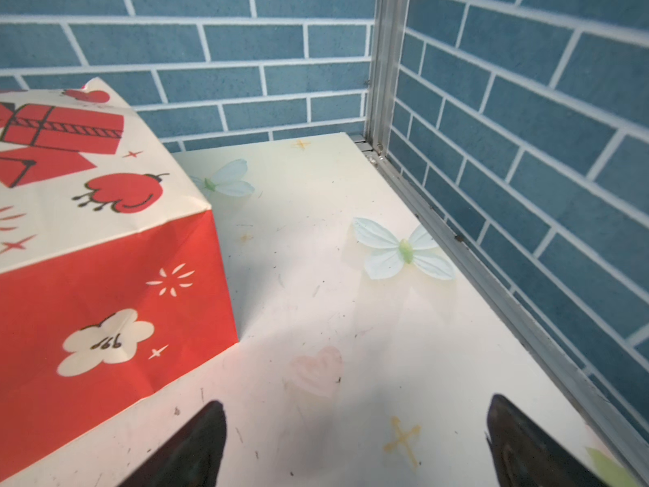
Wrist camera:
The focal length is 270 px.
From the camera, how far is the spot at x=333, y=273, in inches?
About 10 in.
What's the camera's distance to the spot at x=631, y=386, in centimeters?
About 19 cm.
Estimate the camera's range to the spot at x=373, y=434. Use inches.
About 6 in.
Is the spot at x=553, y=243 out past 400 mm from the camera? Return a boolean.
False
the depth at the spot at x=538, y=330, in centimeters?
About 25 cm.
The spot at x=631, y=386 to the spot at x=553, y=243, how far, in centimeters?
About 12 cm.
